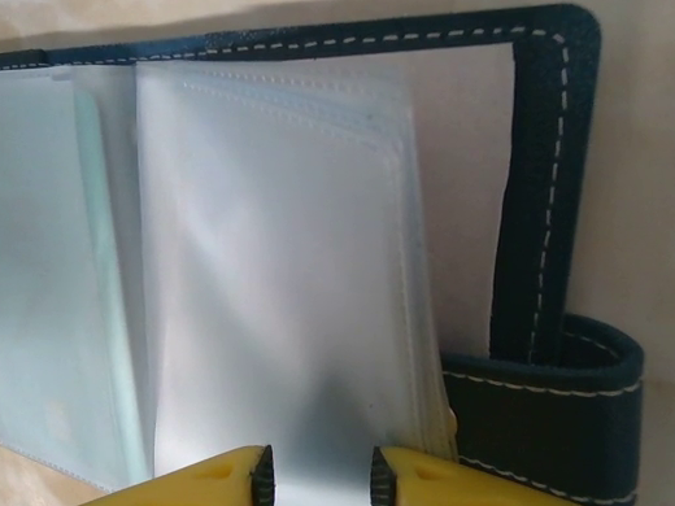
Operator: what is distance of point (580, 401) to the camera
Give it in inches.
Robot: about 2.6 in
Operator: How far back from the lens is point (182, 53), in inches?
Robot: about 3.5 in
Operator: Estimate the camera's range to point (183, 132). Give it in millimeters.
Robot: about 87 mm
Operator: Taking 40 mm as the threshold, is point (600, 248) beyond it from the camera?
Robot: yep
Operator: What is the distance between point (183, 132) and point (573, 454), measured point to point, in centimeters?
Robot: about 7.7 cm
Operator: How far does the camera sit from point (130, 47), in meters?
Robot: about 0.097 m
